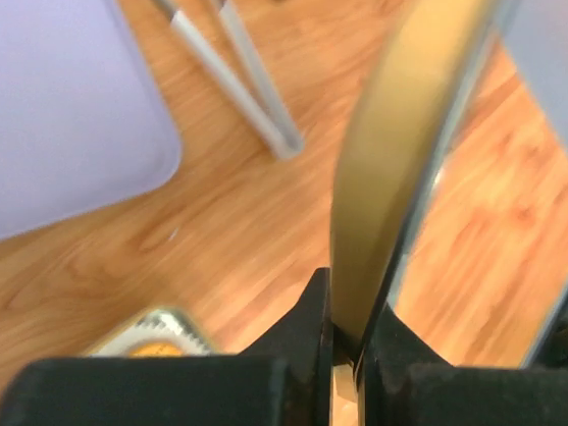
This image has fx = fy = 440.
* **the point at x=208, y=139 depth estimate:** 38 cm
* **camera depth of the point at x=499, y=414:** 3 cm
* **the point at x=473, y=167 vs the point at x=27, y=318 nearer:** The point at x=27, y=318
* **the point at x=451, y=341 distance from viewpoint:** 44 cm
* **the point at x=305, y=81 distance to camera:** 44 cm
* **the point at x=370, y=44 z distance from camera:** 49 cm
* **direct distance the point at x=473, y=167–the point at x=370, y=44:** 19 cm
